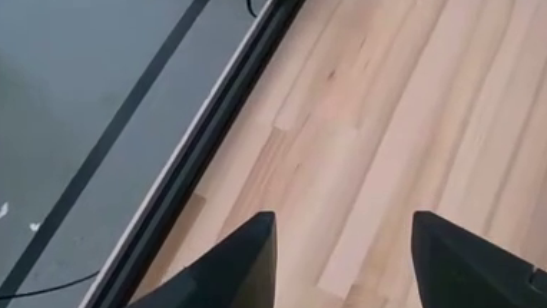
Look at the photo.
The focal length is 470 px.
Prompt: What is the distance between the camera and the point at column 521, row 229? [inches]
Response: 11.5 in or so.

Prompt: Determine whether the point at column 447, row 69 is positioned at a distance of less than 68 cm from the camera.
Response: yes

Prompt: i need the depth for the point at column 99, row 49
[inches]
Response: 76.3 in, roughly.

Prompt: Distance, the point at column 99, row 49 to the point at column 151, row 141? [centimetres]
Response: I'd say 57.5 cm.

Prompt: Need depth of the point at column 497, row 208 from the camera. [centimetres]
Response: About 30.5 cm from the camera.

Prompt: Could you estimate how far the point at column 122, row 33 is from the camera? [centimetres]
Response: 193.9 cm, roughly.

